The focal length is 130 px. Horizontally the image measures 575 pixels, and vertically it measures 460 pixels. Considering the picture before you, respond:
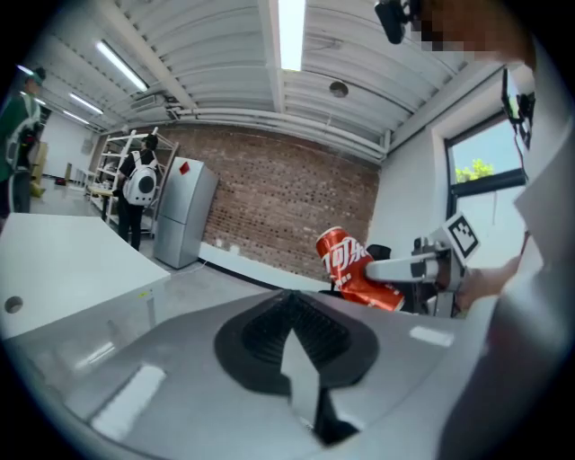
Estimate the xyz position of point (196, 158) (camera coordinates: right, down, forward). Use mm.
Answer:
(-1605, -1137, 1948)

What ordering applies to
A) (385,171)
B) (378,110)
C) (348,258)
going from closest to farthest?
1. (348,258)
2. (378,110)
3. (385,171)

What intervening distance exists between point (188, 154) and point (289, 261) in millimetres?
2569

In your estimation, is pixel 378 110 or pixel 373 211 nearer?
pixel 378 110

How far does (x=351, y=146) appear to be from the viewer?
1.700m

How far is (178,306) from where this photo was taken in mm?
910

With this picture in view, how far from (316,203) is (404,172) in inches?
49.78

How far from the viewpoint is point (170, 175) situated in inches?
53.95

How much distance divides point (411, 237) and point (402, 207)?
40.0 centimetres

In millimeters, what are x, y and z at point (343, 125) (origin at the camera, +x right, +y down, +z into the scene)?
(848, -1538, 1750)

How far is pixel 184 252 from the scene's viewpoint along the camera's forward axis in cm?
151.8

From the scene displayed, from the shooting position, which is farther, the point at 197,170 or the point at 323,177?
the point at 323,177

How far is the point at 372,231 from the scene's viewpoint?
6.056 feet

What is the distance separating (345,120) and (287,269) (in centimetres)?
239.6

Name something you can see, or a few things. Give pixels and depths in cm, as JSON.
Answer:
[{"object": "can", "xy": [350, 268], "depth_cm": 16.1}]

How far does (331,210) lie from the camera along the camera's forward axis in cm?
193.9

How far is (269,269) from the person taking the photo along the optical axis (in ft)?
6.273

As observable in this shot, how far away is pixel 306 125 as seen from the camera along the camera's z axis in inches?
63.19
